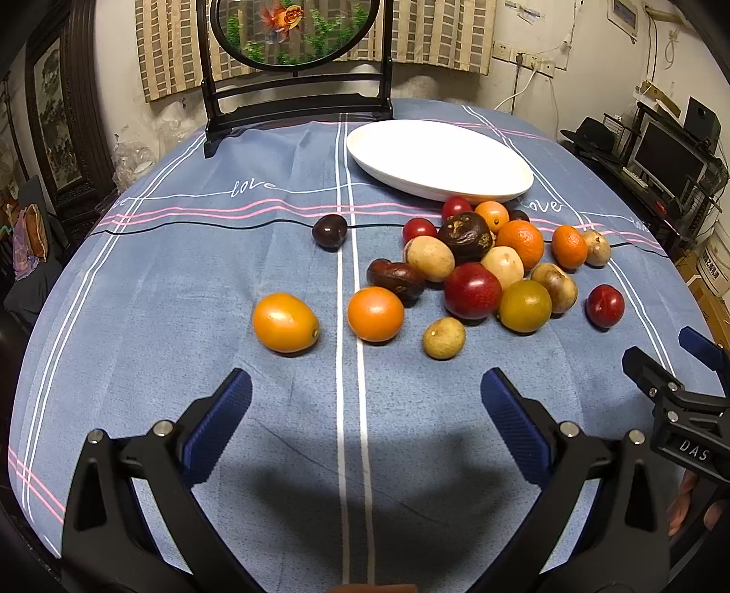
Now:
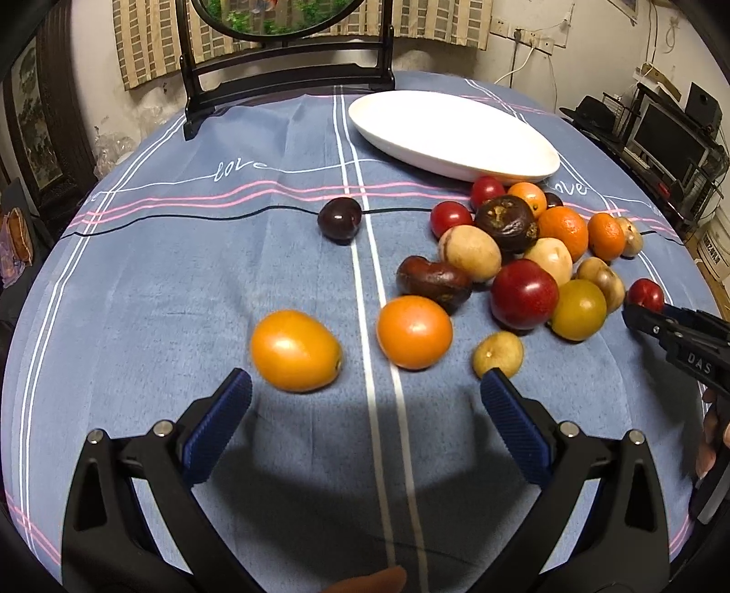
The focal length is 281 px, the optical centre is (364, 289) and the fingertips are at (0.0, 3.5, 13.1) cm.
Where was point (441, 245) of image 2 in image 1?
[404, 251]
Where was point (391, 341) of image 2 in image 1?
[355, 319]
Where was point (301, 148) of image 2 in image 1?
[305, 172]
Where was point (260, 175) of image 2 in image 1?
[269, 194]
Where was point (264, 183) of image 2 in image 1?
[272, 201]
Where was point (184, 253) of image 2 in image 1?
[205, 253]
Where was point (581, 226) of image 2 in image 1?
[533, 236]
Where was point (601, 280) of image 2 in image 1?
[549, 282]
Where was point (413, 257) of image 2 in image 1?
[379, 260]
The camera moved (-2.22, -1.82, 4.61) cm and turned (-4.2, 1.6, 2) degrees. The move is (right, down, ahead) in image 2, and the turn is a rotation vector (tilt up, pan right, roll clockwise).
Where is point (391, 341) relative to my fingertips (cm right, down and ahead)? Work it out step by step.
Match in image 1: (355, 319)
Lens distortion: small
Without the rotation = (355, 319) rotated by (4.2, -1.6, -2) degrees = (348, 299)
Shift in x = 348 - 391 = -43 px
Pixels from centre = 348 - 364 = -16 px
Depth = (focal length * move right - pixels from centre * move ahead) / shift = (281 * (-2.22) - (-16) * 4.61) / (-43) = (-623.82 - (-73.76)) / (-43) = -550.06 / (-43) = 12.8 cm
Right of the camera = (x - centre x) * depth / focal length = (391 - 364) * 12.8 / 281 = 1.2 cm
Down from the camera = (y - centre y) * depth / focal length = (341 - 289) * 12.8 / 281 = 2.4 cm
Offset = (right, down, depth) - fingertips = (1.2, 2.4, 12.8) - (0.0, 3.5, 13.1) = (1.2, -1.1, -0.3) cm
Between the fingers? maybe
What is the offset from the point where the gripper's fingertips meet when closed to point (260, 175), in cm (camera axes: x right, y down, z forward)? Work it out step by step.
Match in image 1: (269, 194)
Lens distortion: too large to triangulate
Estimated depth ≈ 22.6 cm
Right of the camera ≈ -9.4 cm
Down from the camera ≈ -10.2 cm
Offset = (right, down, depth) - fingertips = (-9.4, -10.2, 22.6) - (0.0, 3.5, 13.1) = (-9.4, -13.7, 9.5) cm
Between the fingers? no
